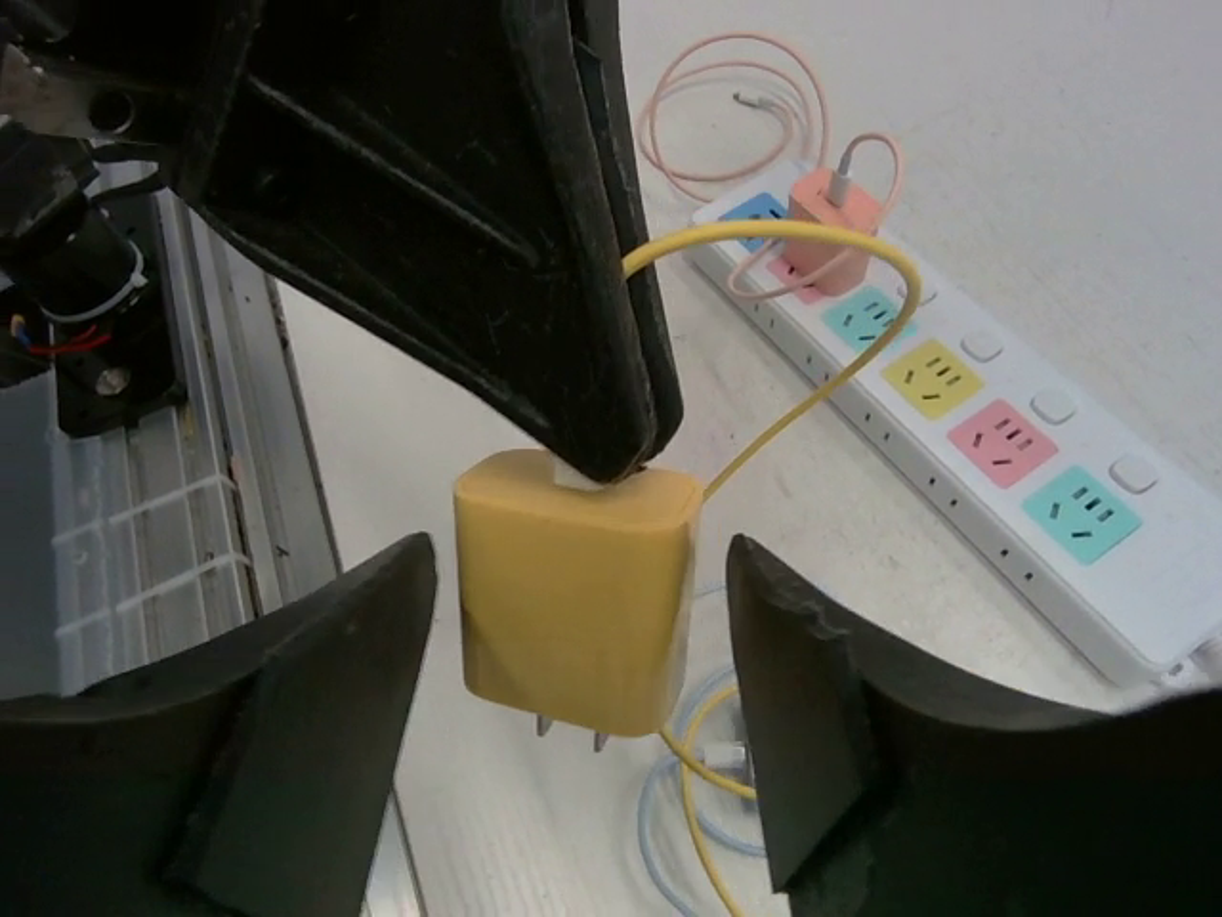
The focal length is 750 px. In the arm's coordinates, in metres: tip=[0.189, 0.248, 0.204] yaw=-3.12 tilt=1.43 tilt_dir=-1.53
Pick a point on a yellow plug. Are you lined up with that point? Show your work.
Yellow plug: at (575, 577)
Going straight down, the gripper lands at: (579, 552)
Error right in the image ≈ 0.002 m
Error up in the image ≈ -0.012 m
Image right, in the arm's axes = (cos(yaw), sin(yaw)) = (cos(-3.12), sin(-3.12)) = (-1.000, -0.022)
Image up, in the arm's axes = (-sin(yaw), cos(yaw)) = (0.022, -1.000)
Move = error right × image right + error up × image up = 0.002 × (-1.000, -0.022) + (-0.012) × (0.022, -1.000) = (-0.002, 0.012) m
New position = tip + move = (0.189, 0.248) + (-0.002, 0.012) = (0.187, 0.260) m
Length of the move = √((-0.002)² + 0.012²) = 0.012 m
Lined up (within 0.02 m)? 0.012 < 0.02, so yes
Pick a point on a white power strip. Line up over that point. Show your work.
White power strip: at (1083, 516)
Going straight down, the gripper lands at: (579, 552)
Error right in the image ≈ 0.183 m
Error up in the image ≈ 0.078 m
Image right, in the arm's axes = (cos(yaw), sin(yaw)) = (cos(-3.12), sin(-3.12)) = (-1.000, -0.022)
Image up, in the arm's axes = (-sin(yaw), cos(yaw)) = (0.022, -1.000)
Move = error right × image right + error up × image up = 0.183 × (-1.000, -0.022) + 0.078 × (0.022, -1.000) = (-0.181, -0.082) m
New position = tip + move = (0.189, 0.248) + (-0.181, -0.082) = (0.008, 0.166) m
Length of the move = √((-0.181)² + (-0.082)²) = 0.199 m
Already lined up (within 0.02 m)? 0.199 ≥ 0.02, so no
